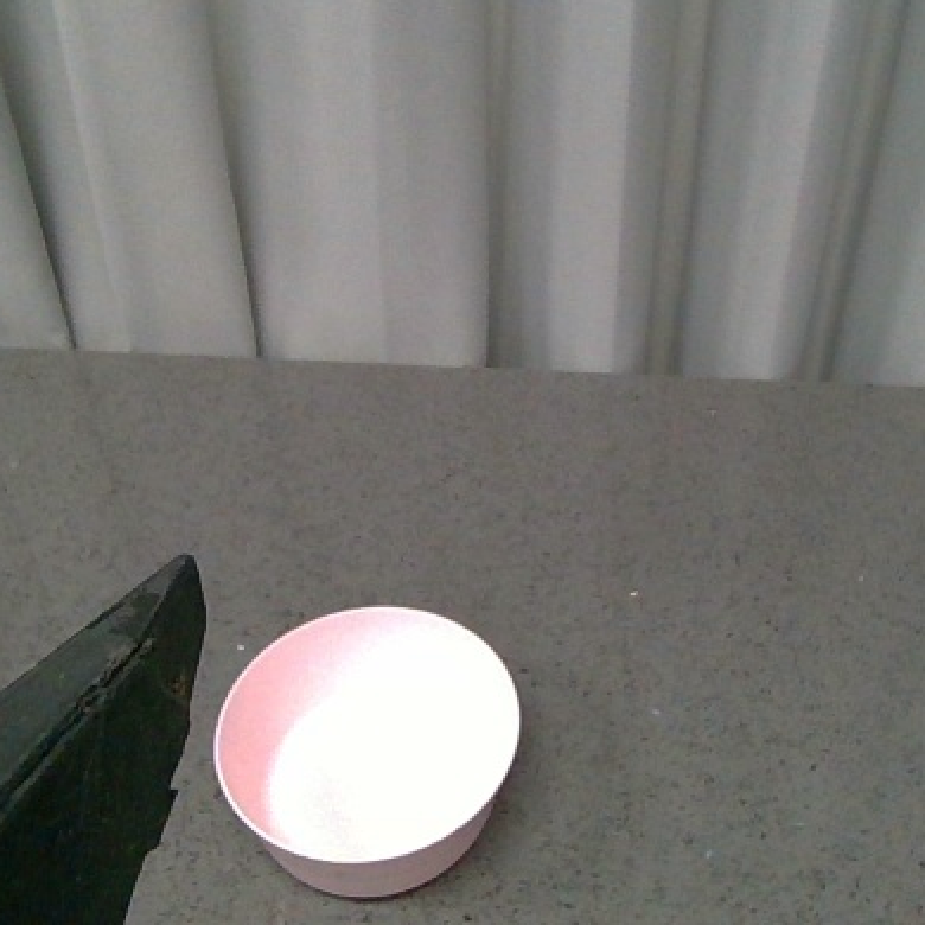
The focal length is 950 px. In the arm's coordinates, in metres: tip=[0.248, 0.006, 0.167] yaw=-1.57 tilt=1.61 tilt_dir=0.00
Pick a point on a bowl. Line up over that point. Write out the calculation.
Bowl: at (368, 748)
Going straight down, the gripper lands: below the picture
Gap right in the picture ≈ -0.070 m
Gap up in the picture ≈ 0.219 m
Picture right, in the arm's axes = (cos(yaw), sin(yaw)) = (cos(-1.57), sin(-1.57)) = (0.001, -1.000)
Picture up, in the arm's axes = (-sin(yaw), cos(yaw)) = (1.000, 0.001)
Move = gap right × picture right + gap up × picture up = -0.070 × (0.001, -1.000) + 0.219 × (1.000, 0.001) = (0.219, 0.070) m
Goal = tip + move = (0.248, 0.006) + (0.219, 0.070) = (0.467, 0.076) m
Distance to move = √(0.219² + 0.070²) = 0.230 m
Already lined up (within 0.02 m)? 0.230 ≥ 0.02, so no
